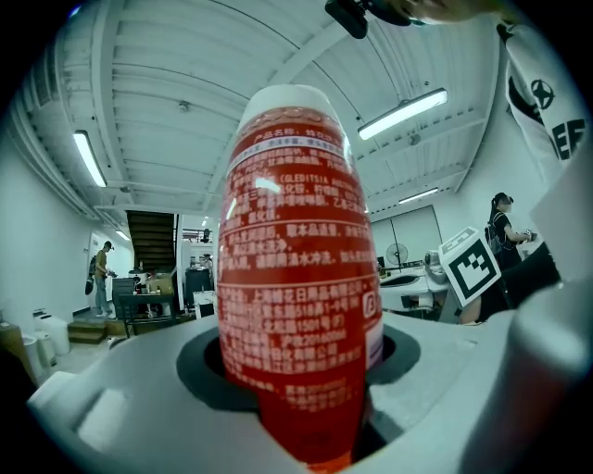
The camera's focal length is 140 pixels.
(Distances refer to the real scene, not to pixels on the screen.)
direct distance the spot at 215,196–the spot at 168,258: 2.74 meters
direct distance the spot at 195,154–the spot at 395,159: 3.44 meters
direct distance the spot at 367,136–the spot at 182,315: 4.44 meters
the spot at 182,315 camera depth: 2.25 meters
greater camera distance (the spot at 168,258, the spot at 367,136): The spot at 168,258
more distant: the spot at 215,196 or the spot at 195,154: The spot at 215,196
